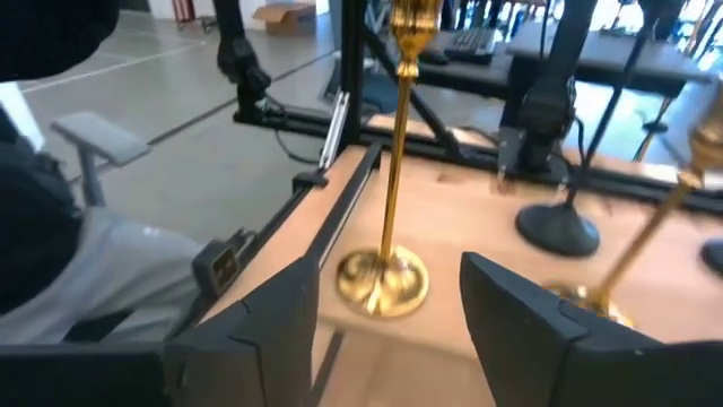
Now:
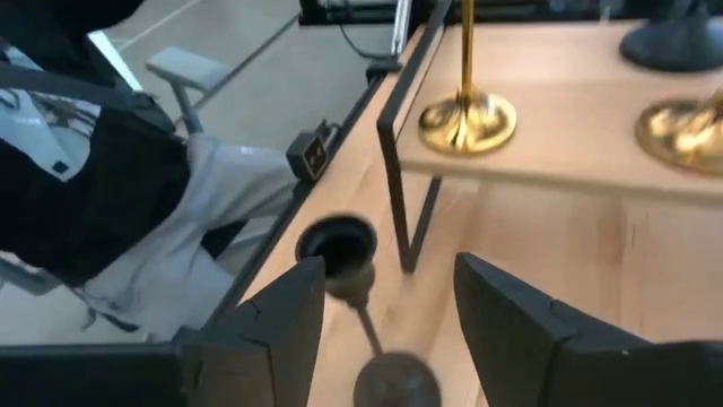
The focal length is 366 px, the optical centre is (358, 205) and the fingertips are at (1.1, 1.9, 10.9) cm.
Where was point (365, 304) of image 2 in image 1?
out of view
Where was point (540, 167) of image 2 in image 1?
[448, 340]
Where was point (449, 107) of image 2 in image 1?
[366, 261]
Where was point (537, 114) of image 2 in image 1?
[446, 280]
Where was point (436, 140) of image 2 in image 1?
[350, 292]
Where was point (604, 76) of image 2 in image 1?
[504, 246]
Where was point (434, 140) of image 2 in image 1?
[348, 291]
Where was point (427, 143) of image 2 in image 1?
[342, 292]
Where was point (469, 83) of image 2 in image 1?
[388, 248]
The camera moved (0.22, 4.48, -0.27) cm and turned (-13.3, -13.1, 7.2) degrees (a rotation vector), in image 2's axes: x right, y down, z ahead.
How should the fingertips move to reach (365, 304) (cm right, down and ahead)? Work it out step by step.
Match in image 1: out of view, so can't triangulate
Depth by eye ≈ 16.7 cm
Right of the camera = (x − centre x) × depth ÷ focal length = (365 − 358) × 16.7 ÷ 366 = 0.3 cm
Down from the camera = (y − centre y) × depth ÷ focal length = (304 − 205) × 16.7 ÷ 366 = 4.5 cm
Offset = (right, down, depth) − fingertips = (0.3, 4.5, 16.7) − (1.1, 1.9, 10.9) = (-0.8, 2.6, 5.8) cm
Between the fingers? no
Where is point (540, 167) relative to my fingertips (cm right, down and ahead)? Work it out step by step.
Match in image 1: (448, 340)
Lens distortion: small
Corrected for the turn = (448, 340) rotated by (13.3, 13.1, -7.2) degrees = (548, 239)
Disparity in y = 239 − 167 = 72 px
Pixels from centre = 239 − 205 = 34 px
Depth = (focal length × move down − pixels from centre × move ahead) ÷ disparity = (366 × 4.48 − 34 × (-0.27)) ÷ 72 = (1639.68 − (-9.18)) ÷ 72 = 1648.86 ÷ 72 = 22.9 cm
Right of the camera = (x − centre x) × depth ÷ focal length = (540 − 358) × 22.9 ÷ 366 = 11.4 cm
Down from the camera = (y − centre y) × depth ÷ focal length = (167 − 205) × 22.9 ÷ 366 = -2.4 cm
Offset = (right, down, depth) − fingertips = (11.4, -2.4, 22.9) − (1.1, 1.9, 10.9) = (10.3, -4.3, 12.0) cm
Between the fingers? no
